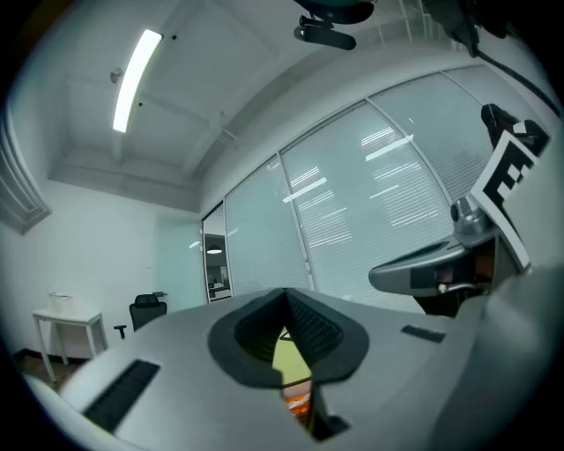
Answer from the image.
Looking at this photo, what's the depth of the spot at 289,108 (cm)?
152.9 cm
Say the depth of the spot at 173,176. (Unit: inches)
87.2 in
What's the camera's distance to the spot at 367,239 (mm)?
812 mm
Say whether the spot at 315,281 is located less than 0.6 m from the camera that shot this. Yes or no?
No
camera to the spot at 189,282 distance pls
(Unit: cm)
190.5 cm
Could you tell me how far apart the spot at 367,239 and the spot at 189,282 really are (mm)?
2594 mm
